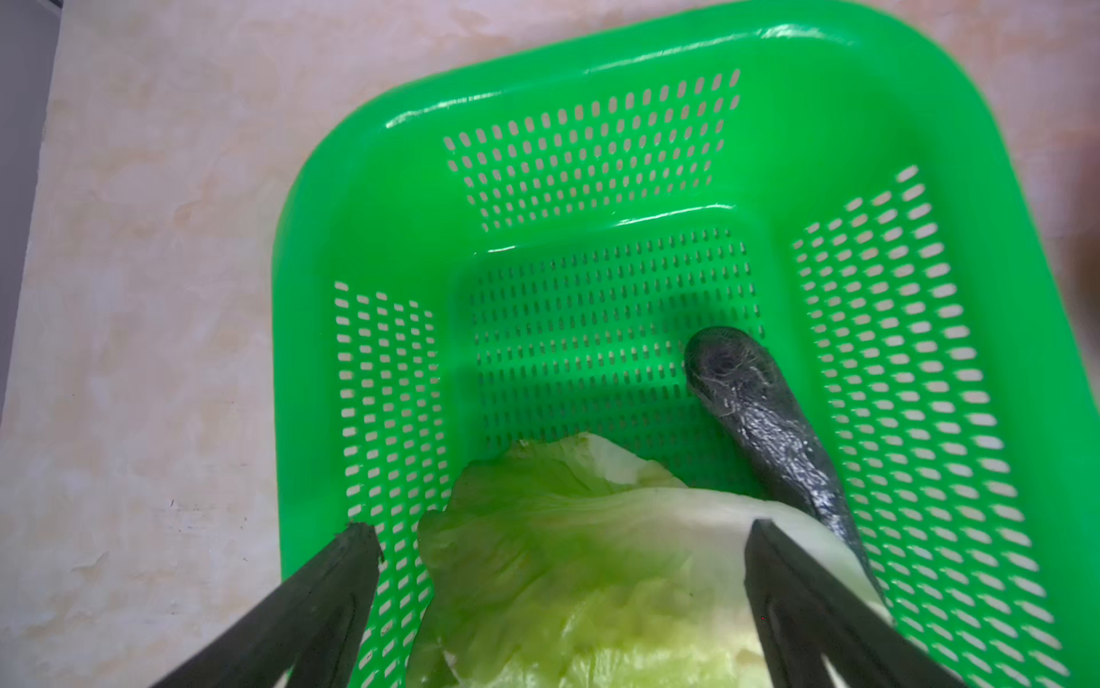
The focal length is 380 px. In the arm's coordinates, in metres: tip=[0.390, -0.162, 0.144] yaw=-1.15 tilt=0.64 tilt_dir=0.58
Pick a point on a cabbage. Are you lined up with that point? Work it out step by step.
Cabbage: at (586, 560)
Spot straight below the gripper: (573, 477)
Offset right in the picture: about 0.007 m
Offset up in the picture: about -0.019 m
Picture right, in the arm's axes = (cos(yaw), sin(yaw)) = (cos(-1.15), sin(-1.15)) = (0.408, -0.913)
Picture up, in the arm's axes = (-sin(yaw), cos(yaw)) = (0.913, 0.408)
Move = offset right * picture right + offset up * picture up = 0.007 * (0.408, -0.913) + (-0.019) * (0.913, 0.408) = (-0.014, -0.014) m
Target = tip + move = (0.390, -0.162) + (-0.014, -0.014) = (0.376, -0.176) m
Length of the move = sqrt((-0.014)^2 + (-0.014)^2) = 0.01980 m
Lined up (within 0.02 m)? 0.01980 < 0.02, so yes
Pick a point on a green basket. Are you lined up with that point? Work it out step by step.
Green basket: at (746, 165)
Spot straight below the gripper: (573, 477)
Offset right in the picture: about 0.092 m
Offset up in the picture: about 0.145 m
Picture right, in the arm's axes = (cos(yaw), sin(yaw)) = (cos(-1.15), sin(-1.15)) = (0.408, -0.913)
Picture up, in the arm's axes = (-sin(yaw), cos(yaw)) = (0.913, 0.408)
Move = offset right * picture right + offset up * picture up = 0.092 * (0.408, -0.913) + 0.145 * (0.913, 0.408) = (0.170, -0.025) m
Target = tip + move = (0.390, -0.162) + (0.170, -0.025) = (0.560, -0.187) m
Length of the move = sqrt(0.170^2 + (-0.025)^2) = 0.172 m
Lined up (within 0.02 m)? 0.172 >= 0.02, so no
